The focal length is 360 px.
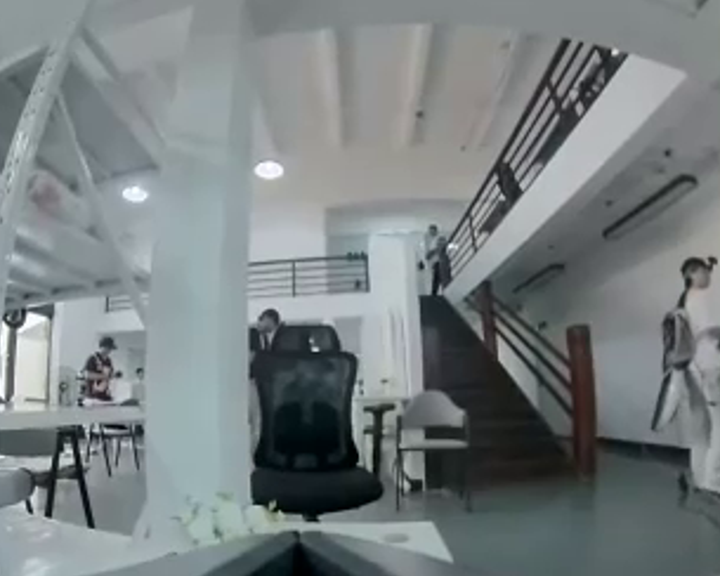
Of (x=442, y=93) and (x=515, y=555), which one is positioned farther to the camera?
(x=442, y=93)

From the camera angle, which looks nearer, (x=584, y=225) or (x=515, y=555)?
(x=515, y=555)

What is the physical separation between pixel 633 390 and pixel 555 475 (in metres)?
1.61

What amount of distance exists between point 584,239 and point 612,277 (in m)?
0.59

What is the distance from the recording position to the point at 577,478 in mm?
2588

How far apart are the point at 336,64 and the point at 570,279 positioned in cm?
494.3

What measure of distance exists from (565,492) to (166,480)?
2803mm

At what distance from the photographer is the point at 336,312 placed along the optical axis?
21.170ft

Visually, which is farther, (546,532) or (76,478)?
(546,532)

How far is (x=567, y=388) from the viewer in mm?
3063

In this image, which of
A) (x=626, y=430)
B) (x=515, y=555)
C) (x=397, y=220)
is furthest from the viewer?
(x=397, y=220)

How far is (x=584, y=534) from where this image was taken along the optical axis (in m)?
1.53

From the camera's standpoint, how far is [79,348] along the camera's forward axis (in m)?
4.64

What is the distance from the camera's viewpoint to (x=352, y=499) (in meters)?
1.07

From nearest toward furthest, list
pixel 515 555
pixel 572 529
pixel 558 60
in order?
1. pixel 515 555
2. pixel 572 529
3. pixel 558 60

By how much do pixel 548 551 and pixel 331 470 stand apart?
3.983 ft

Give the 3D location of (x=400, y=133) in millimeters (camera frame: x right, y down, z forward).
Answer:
(866, -3211, 7302)

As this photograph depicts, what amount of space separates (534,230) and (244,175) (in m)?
3.34

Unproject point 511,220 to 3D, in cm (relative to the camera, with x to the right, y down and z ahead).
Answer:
(178.3, -82.1, 415.6)

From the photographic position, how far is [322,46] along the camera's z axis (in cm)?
530.5

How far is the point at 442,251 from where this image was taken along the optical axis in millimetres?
6999

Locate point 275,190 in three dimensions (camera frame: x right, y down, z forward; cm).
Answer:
(-166.8, -201.3, 701.8)

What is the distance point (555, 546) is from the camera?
56.95 inches
